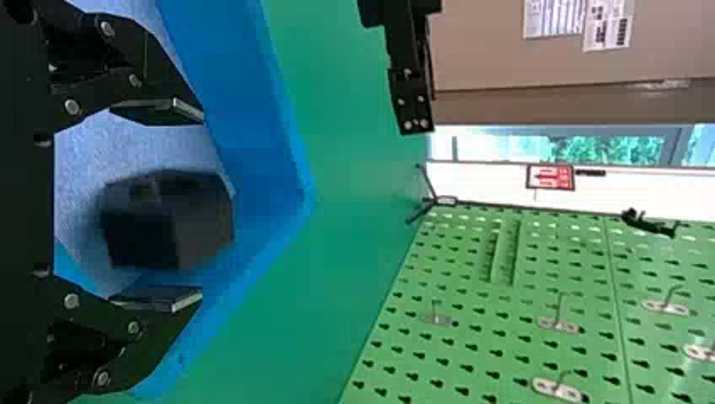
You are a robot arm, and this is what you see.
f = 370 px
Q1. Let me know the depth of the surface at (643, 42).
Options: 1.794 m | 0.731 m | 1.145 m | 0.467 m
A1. 1.794 m

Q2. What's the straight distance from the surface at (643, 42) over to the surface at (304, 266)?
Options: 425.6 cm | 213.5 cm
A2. 213.5 cm

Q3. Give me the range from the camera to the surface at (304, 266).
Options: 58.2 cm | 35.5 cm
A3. 58.2 cm

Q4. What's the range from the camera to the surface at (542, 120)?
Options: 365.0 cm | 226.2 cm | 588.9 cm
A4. 226.2 cm

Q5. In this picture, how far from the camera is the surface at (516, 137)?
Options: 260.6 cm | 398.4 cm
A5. 260.6 cm

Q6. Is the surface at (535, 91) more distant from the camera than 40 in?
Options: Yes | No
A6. Yes

